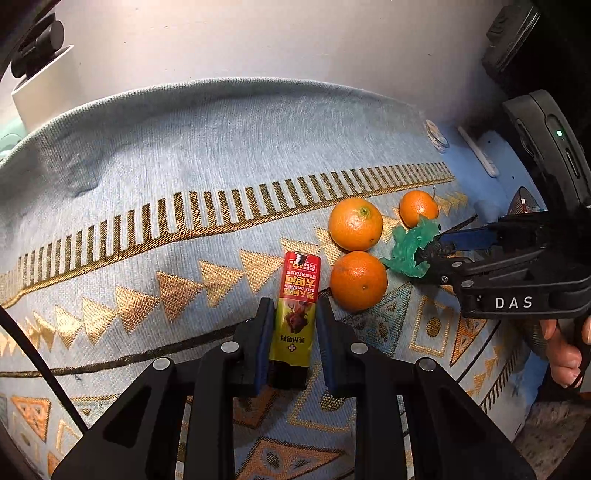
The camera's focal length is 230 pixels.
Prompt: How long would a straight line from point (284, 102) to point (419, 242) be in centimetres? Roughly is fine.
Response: 15 cm

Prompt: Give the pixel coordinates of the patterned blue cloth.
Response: (185, 166)

